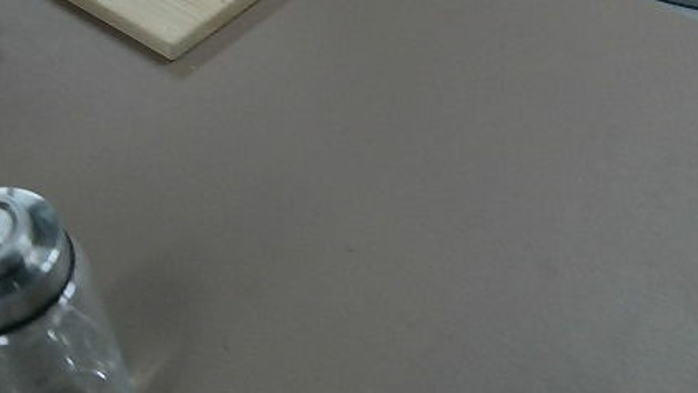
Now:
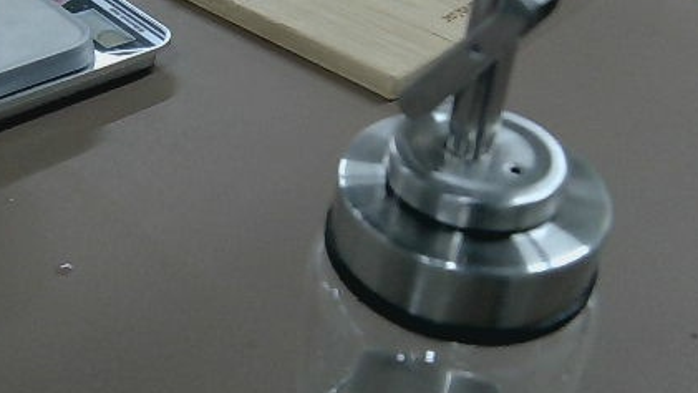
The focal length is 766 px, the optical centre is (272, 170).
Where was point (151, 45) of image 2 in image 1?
out of view
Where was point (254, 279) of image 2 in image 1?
hidden
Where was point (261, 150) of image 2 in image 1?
[58, 117]
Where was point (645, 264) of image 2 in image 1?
[333, 193]
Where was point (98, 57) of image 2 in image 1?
out of view
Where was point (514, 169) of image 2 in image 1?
out of view
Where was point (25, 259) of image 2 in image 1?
out of view
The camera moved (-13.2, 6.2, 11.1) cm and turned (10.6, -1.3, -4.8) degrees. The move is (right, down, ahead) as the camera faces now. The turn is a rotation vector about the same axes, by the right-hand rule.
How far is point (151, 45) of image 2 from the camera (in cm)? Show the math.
Match in image 1: out of view, so can't triangulate
Depth ≈ 47.8 cm
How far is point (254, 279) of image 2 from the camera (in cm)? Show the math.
Match in image 1: hidden, so can't triangulate
Depth ≈ 35.0 cm
